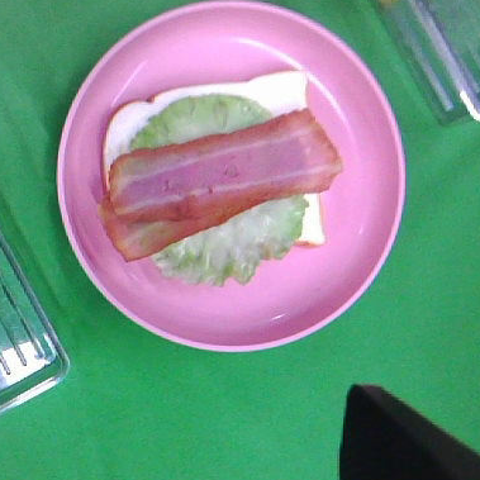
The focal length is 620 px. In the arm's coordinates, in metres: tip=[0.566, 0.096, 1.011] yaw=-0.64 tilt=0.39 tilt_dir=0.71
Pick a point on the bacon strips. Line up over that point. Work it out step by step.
Bacon strips: at (222, 181)
Where the gripper would land: (107, 325)
Error right in the image ≈ 0.066 m
Error up in the image ≈ 0.089 m
Image right, in the arm's axes = (cos(yaw), sin(yaw)) = (cos(-0.64), sin(-0.64)) = (0.802, -0.597)
Image up, in the arm's axes = (-sin(yaw), cos(yaw)) = (0.597, 0.802)
Move = error right × image right + error up × image up = 0.066 × (0.802, -0.597) + 0.089 × (0.597, 0.802) = (0.106, 0.032) m
Goal = tip + move = (0.566, 0.096) + (0.106, 0.032) = (0.672, 0.128) m
Distance to move = √(0.106² + 0.032²) = 0.111 m
Lined up before moving (within 0.02 m)? 0.111 ≥ 0.02, so no
